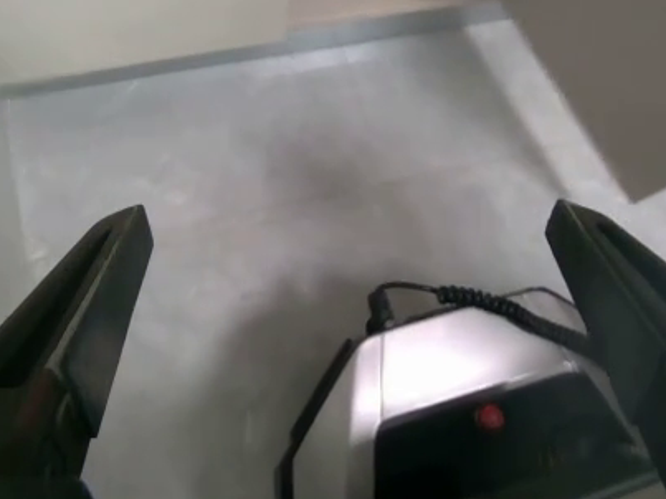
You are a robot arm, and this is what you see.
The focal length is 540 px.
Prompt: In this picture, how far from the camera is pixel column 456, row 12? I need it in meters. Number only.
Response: 0.908

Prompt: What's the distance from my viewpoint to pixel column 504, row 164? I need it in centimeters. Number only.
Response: 96.1

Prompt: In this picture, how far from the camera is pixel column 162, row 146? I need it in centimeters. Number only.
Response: 85.2

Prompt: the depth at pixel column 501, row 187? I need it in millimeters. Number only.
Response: 947

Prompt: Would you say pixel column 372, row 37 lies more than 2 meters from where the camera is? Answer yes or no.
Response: no

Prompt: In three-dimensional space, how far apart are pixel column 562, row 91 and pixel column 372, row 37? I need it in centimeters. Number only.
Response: 32.9

